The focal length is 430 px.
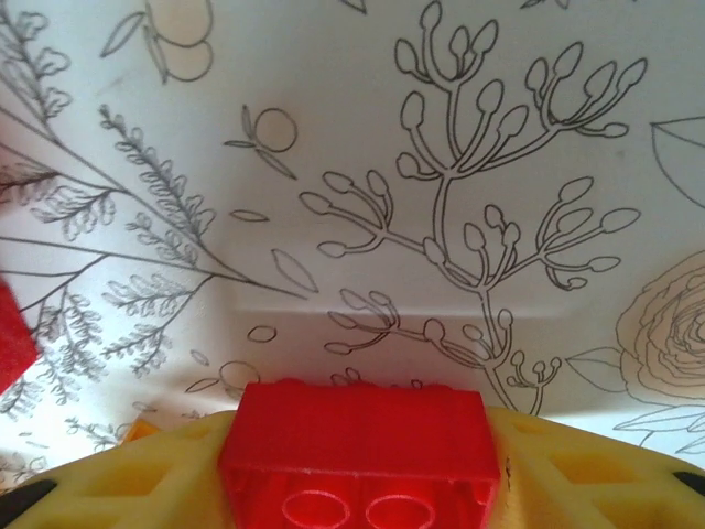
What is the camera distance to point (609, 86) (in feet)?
0.201

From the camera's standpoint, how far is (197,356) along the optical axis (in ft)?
0.305

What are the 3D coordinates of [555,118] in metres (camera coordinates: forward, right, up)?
(0.064, 0.030, 0.022)

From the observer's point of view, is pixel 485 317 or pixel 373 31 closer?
pixel 373 31

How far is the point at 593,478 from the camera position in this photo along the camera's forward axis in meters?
0.071

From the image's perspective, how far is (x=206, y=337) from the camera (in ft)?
0.295

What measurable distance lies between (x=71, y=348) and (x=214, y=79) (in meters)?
0.069

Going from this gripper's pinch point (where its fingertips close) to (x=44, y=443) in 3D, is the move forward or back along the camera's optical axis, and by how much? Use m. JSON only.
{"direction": "forward", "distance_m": 0.019}

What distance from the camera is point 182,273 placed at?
0.082 metres

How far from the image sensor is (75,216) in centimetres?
7.7

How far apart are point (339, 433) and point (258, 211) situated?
4.4 cm

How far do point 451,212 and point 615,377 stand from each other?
0.052m

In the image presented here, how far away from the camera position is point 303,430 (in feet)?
0.268

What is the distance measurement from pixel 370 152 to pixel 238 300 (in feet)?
0.128

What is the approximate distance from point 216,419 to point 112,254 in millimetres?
38

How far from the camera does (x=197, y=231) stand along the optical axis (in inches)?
3.05

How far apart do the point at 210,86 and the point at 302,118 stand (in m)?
0.014

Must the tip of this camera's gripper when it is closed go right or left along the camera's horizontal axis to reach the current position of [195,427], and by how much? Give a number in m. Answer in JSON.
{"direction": "left", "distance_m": 0.032}

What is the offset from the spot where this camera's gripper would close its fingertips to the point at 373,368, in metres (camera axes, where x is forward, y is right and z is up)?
(-0.002, 0.003, 0.013)

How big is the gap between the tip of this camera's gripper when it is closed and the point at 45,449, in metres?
0.087

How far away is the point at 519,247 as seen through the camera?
0.245 feet

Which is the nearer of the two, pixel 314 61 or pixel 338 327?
pixel 314 61

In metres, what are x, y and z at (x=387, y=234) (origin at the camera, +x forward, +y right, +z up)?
(0.075, 0.005, 0.005)

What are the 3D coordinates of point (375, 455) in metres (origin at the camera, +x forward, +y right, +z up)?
(0.077, 0.003, -0.035)
